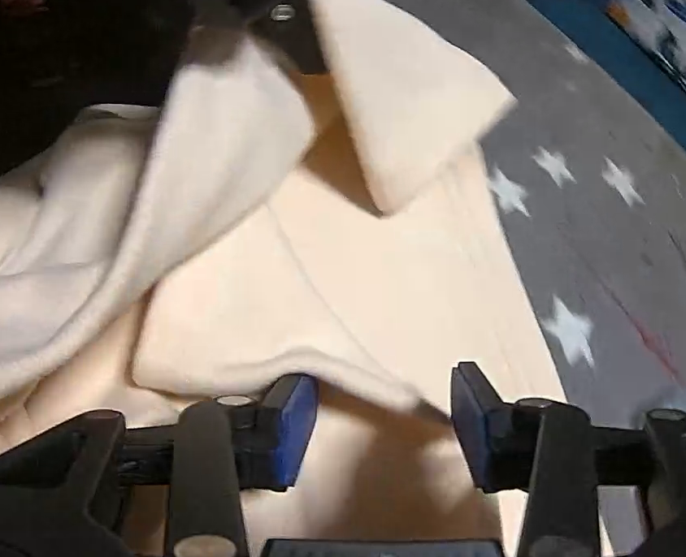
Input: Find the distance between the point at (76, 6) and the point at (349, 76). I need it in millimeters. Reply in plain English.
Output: The distance from the point at (76, 6) to the point at (349, 76) is 159mm.
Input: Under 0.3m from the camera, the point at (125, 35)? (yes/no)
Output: Yes.
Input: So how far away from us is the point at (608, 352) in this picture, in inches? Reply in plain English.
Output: In this image, the depth of the point at (608, 352) is roughly 9.3in.
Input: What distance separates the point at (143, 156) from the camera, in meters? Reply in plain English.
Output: Relative to the camera, the point at (143, 156) sits at a depth of 0.152m.
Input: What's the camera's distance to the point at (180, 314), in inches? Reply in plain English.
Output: The point at (180, 314) has a depth from the camera of 5.8in.
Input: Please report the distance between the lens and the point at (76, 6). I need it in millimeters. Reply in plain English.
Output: Seen from the camera, the point at (76, 6) lies at a depth of 244mm.
